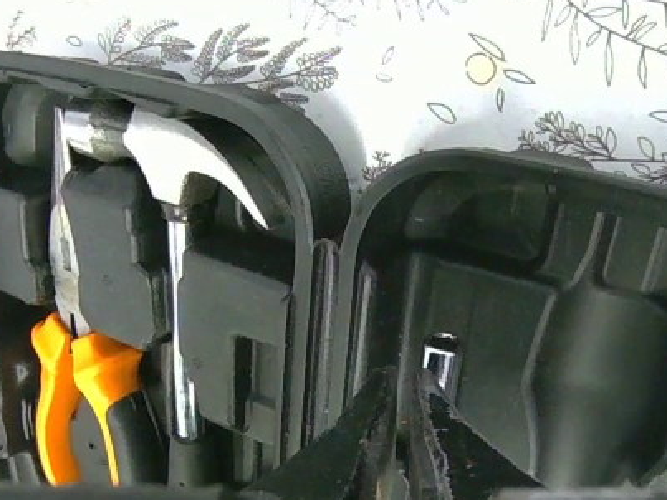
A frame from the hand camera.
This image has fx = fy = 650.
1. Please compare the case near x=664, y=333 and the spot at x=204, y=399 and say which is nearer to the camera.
case near x=664, y=333
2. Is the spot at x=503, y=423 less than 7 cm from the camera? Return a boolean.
false
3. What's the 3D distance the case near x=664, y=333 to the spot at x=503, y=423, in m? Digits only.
0.043
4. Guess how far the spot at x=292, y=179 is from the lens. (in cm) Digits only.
15.0
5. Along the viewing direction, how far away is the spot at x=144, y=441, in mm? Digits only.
226
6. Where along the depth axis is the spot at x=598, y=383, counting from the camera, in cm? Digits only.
13.0
